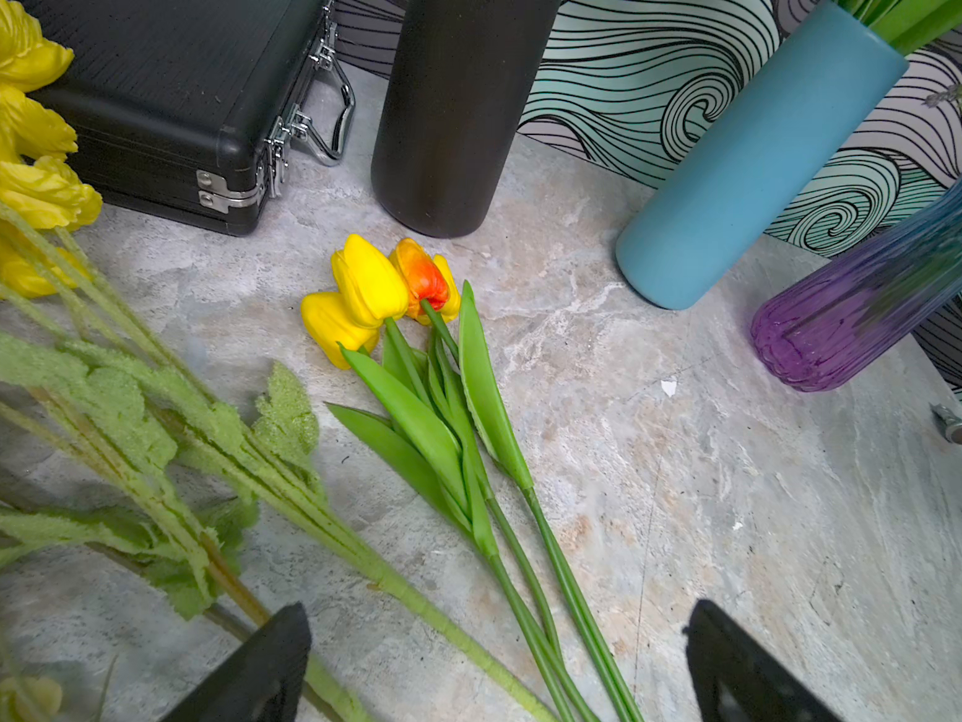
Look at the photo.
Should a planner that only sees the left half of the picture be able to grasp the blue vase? No.
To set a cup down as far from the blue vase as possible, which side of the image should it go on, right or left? Left.
